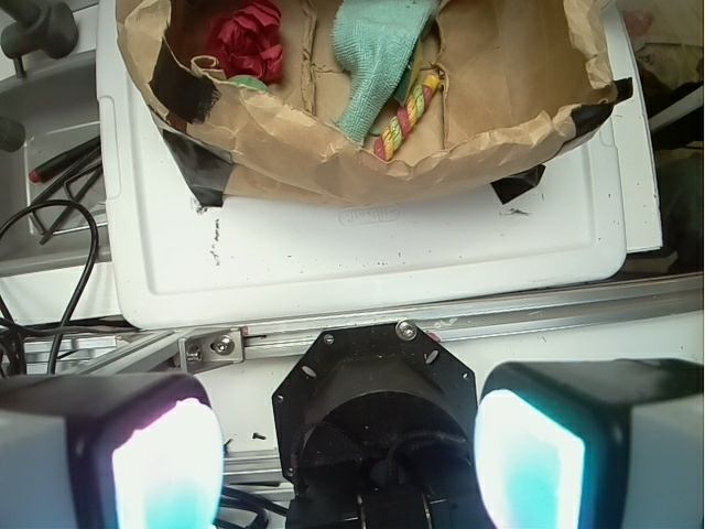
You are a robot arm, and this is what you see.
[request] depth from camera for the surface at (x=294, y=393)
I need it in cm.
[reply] 28.2 centimeters.
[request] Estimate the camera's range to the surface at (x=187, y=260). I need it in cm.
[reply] 29.3 centimeters, roughly.
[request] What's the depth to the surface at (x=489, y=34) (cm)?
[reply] 28.2 centimeters, roughly.
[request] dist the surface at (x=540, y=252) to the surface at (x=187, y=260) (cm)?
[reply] I get 28.3 centimeters.
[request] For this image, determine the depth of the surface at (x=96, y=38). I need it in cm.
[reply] Estimated at 30.9 centimeters.
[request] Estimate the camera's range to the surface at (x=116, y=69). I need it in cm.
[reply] About 29.5 centimeters from the camera.
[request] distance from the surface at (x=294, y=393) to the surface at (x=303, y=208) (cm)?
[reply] Around 14.6 centimeters, point to point.
